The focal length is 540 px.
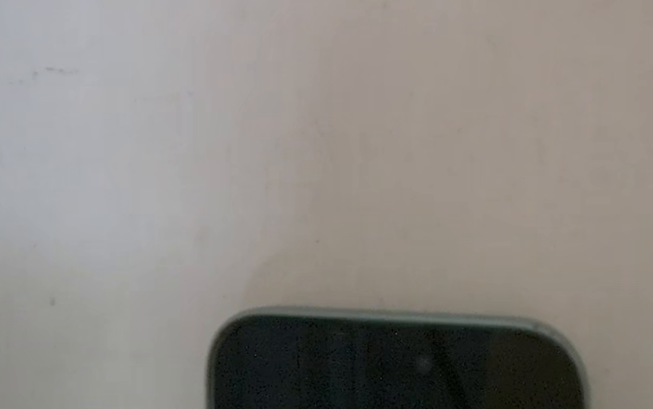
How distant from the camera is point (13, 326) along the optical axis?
0.432 feet

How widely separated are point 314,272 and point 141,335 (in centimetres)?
4.1

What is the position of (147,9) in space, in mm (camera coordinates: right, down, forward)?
(-35, -36, 127)

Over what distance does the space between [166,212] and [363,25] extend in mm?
54

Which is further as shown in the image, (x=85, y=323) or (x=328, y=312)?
(x=85, y=323)

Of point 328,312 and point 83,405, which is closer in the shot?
point 328,312

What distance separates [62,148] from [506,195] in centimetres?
9.5

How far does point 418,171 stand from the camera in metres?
0.104

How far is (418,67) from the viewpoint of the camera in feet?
0.348

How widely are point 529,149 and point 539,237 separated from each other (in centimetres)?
1.5

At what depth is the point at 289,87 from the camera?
11.5 cm

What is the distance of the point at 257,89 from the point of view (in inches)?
4.61

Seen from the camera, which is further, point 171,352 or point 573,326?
point 171,352

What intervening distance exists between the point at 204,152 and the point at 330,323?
0.142 feet

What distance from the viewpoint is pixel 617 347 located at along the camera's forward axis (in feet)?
0.288

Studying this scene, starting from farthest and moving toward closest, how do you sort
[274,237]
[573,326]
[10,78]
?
[10,78]
[274,237]
[573,326]

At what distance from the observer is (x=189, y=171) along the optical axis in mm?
120

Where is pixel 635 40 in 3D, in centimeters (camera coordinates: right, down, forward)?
(5.5, -2.7, 9.3)

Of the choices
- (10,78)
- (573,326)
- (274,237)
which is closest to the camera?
(573,326)

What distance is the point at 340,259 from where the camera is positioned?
10.8 cm

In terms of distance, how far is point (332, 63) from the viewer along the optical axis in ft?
0.367

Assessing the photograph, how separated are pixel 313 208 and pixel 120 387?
57mm

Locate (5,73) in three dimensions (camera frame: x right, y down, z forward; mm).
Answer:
(-68, -25, 138)
